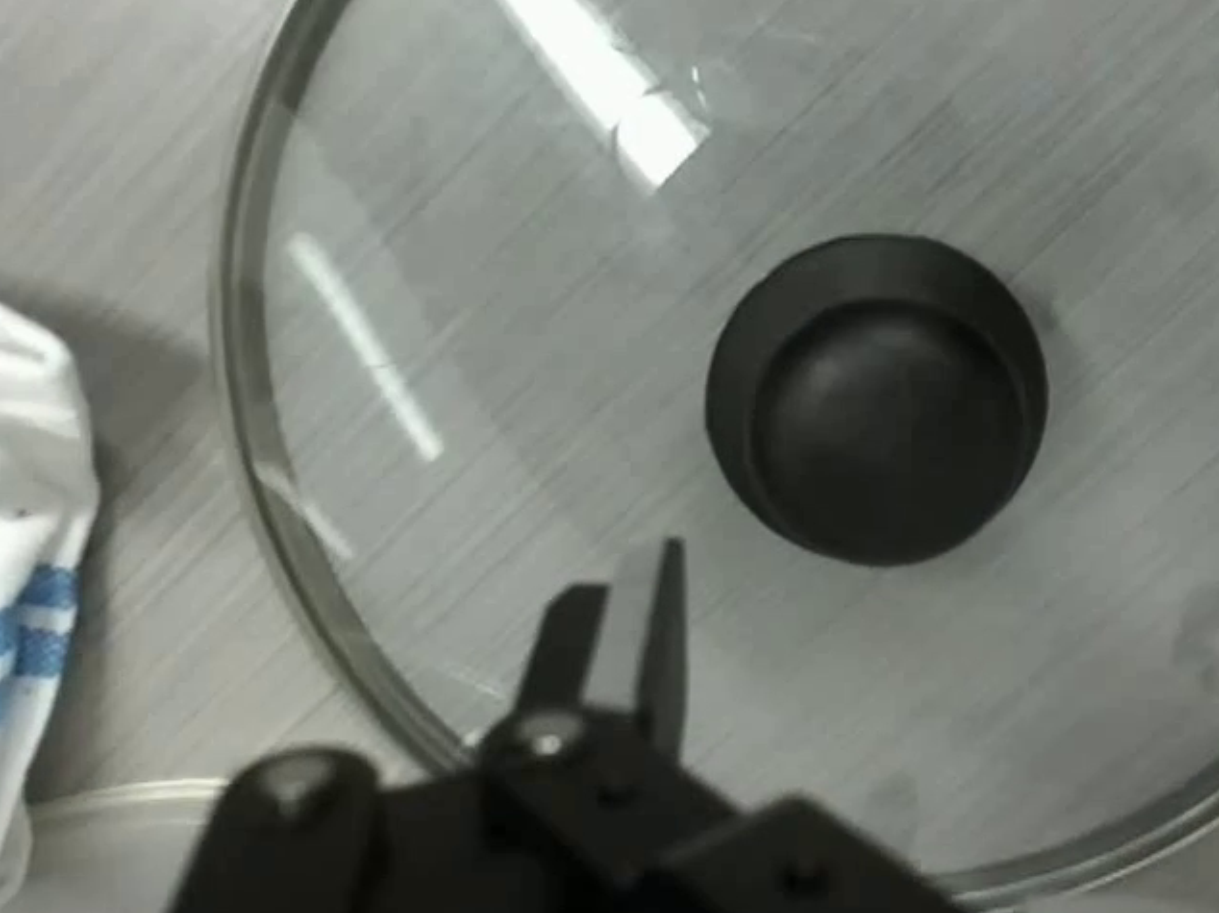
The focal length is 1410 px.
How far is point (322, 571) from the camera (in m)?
0.292
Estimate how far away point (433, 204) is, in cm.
27.0
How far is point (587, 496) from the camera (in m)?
0.288
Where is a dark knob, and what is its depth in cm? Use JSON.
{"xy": [879, 366], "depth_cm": 21.8}
